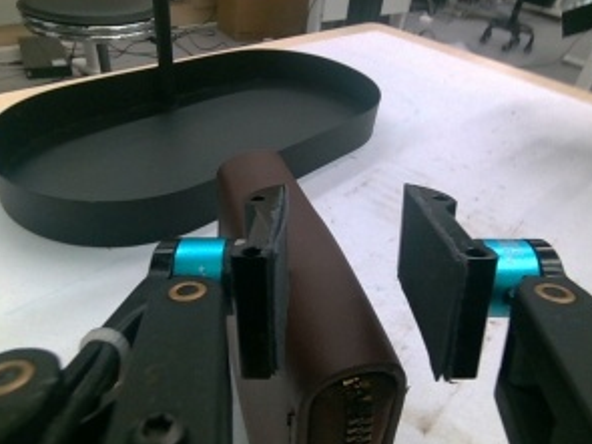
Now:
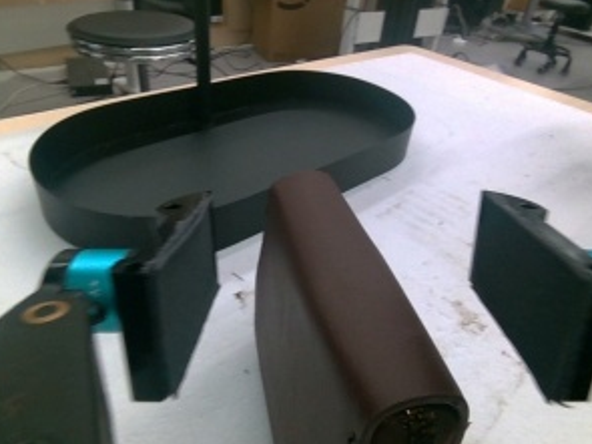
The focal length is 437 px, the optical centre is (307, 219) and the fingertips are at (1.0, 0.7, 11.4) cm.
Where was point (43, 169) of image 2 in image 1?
out of view
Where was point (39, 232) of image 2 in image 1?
out of view
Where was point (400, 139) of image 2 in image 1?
[366, 118]
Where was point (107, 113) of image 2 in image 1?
[65, 95]
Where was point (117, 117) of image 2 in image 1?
[76, 100]
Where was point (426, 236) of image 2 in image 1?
[392, 213]
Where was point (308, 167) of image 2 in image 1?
[271, 148]
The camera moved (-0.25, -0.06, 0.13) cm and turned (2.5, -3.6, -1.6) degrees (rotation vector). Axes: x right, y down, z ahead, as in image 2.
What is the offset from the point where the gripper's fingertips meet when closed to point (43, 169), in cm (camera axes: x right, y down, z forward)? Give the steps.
In image 1: out of view, so can't triangulate
Depth ≈ 26.6 cm
Right of the camera = (x - centre x) · depth / focal length = (43 - 307) · 26.6 / 437 = -16.1 cm
Down from the camera = (y - centre y) · depth / focal length = (169 - 219) · 26.6 / 437 = -3.0 cm
From the fingertips = (right, down, depth) - fingertips = (-16.1, -3.0, 26.6) - (1.0, 0.7, 11.4) = (-17.1, -3.7, 15.2) cm
Between the fingers? no
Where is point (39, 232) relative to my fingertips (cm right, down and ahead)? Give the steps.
In image 1: out of view, so can't triangulate
Depth ≈ 24.5 cm
Right of the camera ≈ -15.2 cm
Down from the camera ≈ 0.7 cm
From the fingertips = (right, down, depth) - fingertips = (-15.2, 0.7, 24.5) - (1.0, 0.7, 11.4) = (-16.2, 0.0, 13.1) cm
Between the fingers? no
